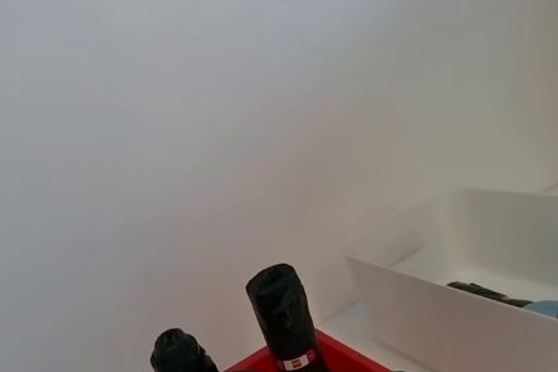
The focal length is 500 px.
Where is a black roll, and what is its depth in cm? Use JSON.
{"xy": [275, 290], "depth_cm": 39.3}
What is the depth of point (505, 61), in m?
0.714
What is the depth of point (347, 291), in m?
0.648
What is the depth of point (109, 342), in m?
0.507
